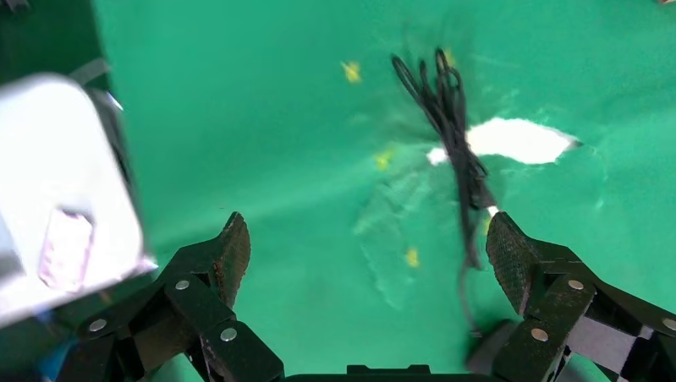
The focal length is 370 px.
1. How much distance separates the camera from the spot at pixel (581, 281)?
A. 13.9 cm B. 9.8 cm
B
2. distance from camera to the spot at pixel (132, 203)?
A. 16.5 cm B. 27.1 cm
B
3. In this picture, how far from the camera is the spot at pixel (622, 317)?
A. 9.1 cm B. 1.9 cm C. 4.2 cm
A
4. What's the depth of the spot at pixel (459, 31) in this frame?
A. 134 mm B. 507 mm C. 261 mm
C
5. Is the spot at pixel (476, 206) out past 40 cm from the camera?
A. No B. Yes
A
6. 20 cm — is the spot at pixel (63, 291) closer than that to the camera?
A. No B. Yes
A
